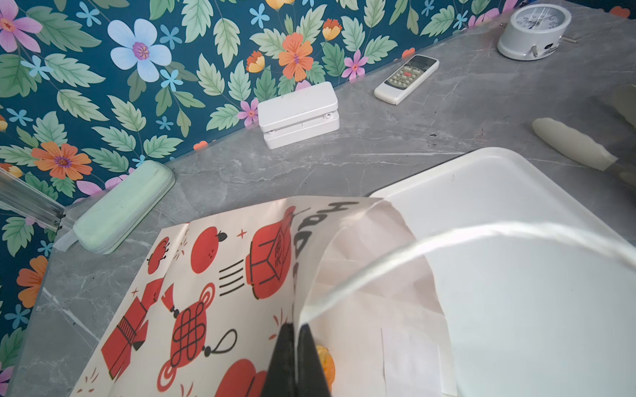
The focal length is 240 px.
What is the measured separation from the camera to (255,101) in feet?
1.66

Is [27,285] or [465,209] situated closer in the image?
[465,209]

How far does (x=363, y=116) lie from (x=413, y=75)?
12.0 cm

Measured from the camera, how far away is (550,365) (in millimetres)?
234

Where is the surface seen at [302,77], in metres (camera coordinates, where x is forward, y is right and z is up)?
(0.513, -0.035, 0.238)

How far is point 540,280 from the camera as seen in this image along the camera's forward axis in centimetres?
27.1

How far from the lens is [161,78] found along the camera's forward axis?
41.1 cm

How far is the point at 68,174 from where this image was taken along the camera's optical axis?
450 mm

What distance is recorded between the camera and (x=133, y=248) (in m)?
0.38

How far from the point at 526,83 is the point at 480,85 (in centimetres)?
6.4

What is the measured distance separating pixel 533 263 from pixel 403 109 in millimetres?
286

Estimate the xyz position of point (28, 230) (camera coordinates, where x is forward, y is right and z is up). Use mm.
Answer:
(437, -582, -59)

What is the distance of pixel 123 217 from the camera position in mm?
376

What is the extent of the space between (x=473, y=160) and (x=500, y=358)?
0.757ft

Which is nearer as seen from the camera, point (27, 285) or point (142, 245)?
point (142, 245)

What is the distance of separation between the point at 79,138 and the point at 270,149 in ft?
1.17

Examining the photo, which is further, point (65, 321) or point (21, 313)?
point (21, 313)

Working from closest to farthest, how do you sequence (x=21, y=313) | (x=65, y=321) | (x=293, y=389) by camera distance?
(x=293, y=389)
(x=65, y=321)
(x=21, y=313)

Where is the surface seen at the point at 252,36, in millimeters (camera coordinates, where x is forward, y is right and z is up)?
(427, -119, 271)

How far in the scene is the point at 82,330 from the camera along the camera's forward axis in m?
0.32

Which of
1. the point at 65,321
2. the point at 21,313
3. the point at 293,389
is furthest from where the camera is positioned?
the point at 21,313

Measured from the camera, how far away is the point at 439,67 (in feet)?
1.65

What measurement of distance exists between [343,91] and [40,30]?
48.7 centimetres
